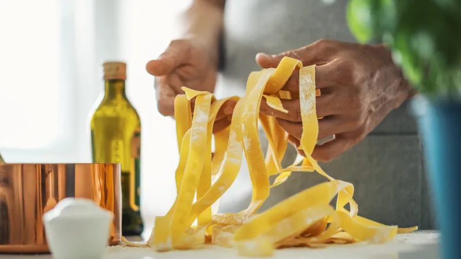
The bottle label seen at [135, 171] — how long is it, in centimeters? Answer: 12.0 centimetres.
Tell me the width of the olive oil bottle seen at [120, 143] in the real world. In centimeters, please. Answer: 6.9 centimetres.
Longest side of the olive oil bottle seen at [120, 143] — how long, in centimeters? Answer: 25.4 centimetres.
